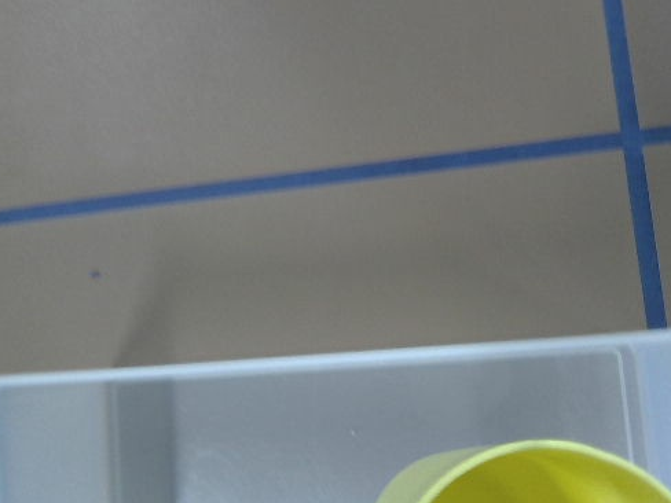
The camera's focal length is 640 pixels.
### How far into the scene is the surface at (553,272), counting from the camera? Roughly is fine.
Maybe 35 cm.

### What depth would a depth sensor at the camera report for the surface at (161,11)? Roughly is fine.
Somewhere near 40 cm.

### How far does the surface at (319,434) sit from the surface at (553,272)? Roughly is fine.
approx 16 cm

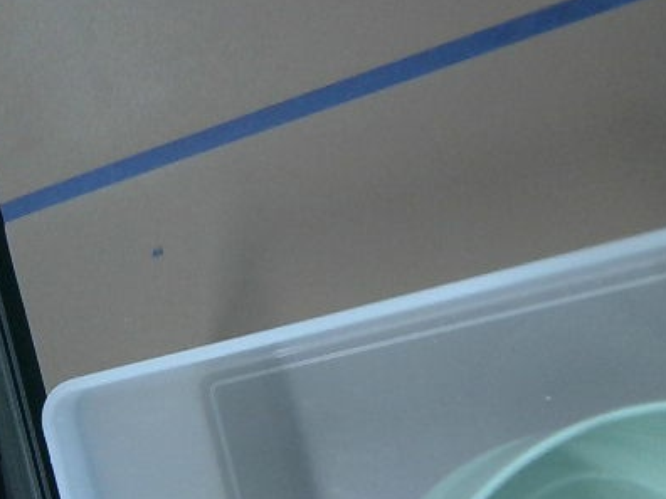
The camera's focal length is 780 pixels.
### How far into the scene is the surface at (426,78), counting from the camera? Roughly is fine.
Maybe 34 cm.

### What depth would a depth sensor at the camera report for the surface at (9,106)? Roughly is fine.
Somewhere near 39 cm.

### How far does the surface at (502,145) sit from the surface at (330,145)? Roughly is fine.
approx 7 cm

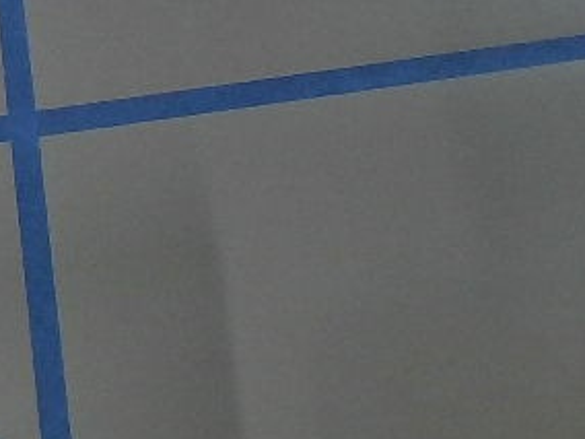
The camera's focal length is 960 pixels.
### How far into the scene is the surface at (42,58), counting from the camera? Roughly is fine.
Maybe 35 cm.

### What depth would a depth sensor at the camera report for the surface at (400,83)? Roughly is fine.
Somewhere near 35 cm.

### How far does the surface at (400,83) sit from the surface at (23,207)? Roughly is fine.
approx 14 cm

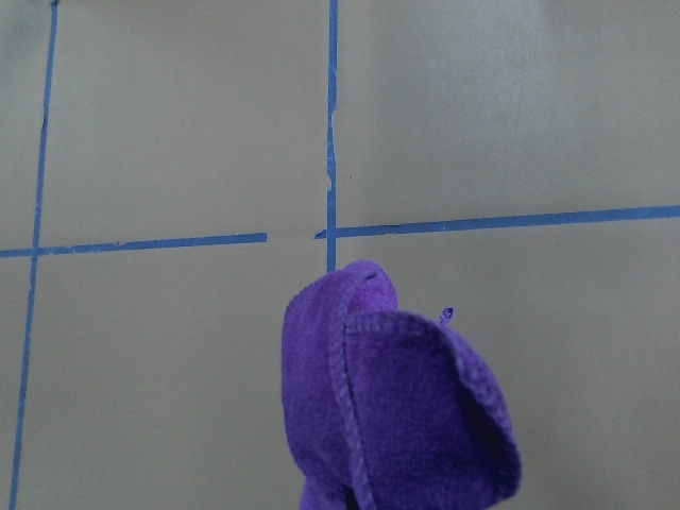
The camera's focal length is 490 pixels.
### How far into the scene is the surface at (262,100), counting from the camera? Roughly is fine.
Maybe 55 cm.

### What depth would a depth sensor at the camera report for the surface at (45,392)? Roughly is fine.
Somewhere near 59 cm.

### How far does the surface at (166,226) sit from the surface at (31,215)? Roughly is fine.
approx 21 cm

